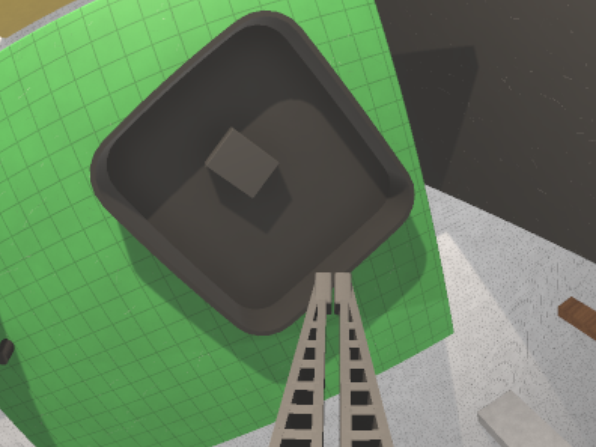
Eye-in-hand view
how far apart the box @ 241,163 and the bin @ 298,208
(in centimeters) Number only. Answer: 9.5
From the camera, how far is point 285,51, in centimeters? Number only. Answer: 40.6
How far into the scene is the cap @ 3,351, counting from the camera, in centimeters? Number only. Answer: 40.2
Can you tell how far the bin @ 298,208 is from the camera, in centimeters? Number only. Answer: 46.7
